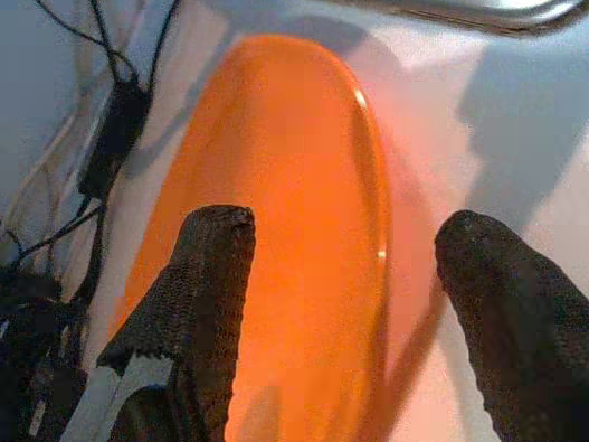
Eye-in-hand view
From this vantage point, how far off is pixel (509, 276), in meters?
0.075
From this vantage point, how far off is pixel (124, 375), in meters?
0.061
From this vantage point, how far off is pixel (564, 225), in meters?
0.100
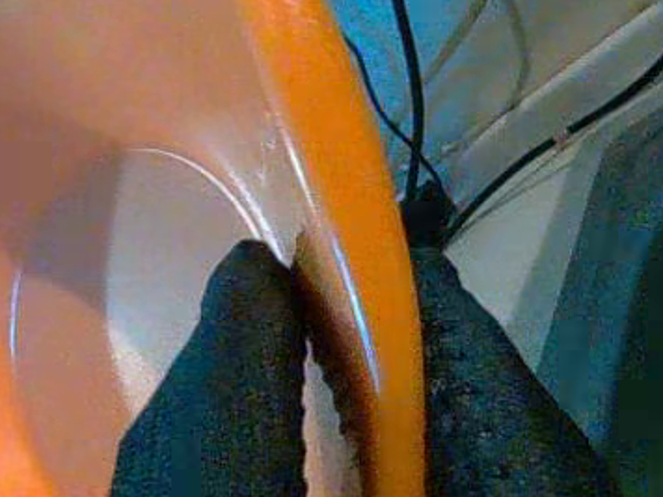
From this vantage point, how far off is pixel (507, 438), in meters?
0.064
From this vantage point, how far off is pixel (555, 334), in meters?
0.324
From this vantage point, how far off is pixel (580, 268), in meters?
0.352
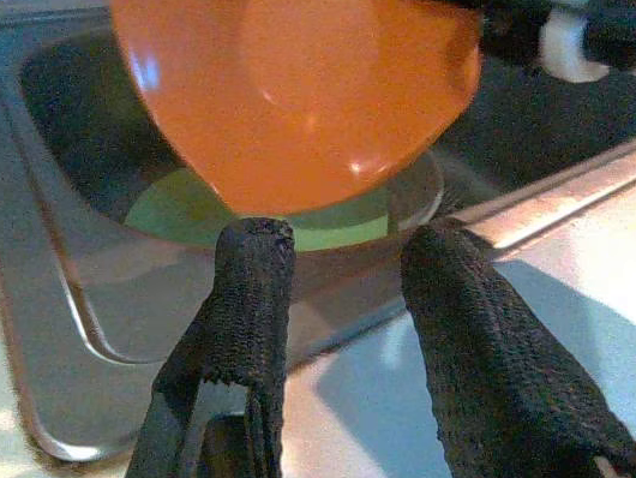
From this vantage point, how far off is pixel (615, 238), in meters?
0.229
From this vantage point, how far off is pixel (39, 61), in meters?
0.359
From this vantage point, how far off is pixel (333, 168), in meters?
0.269
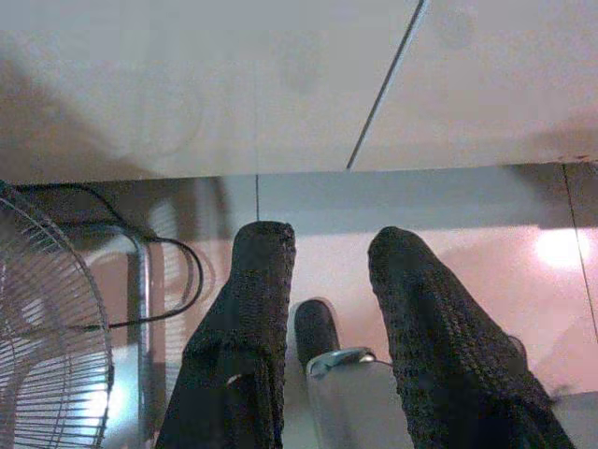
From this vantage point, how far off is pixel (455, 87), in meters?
0.352
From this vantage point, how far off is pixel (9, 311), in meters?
0.565
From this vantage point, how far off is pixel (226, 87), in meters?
0.337
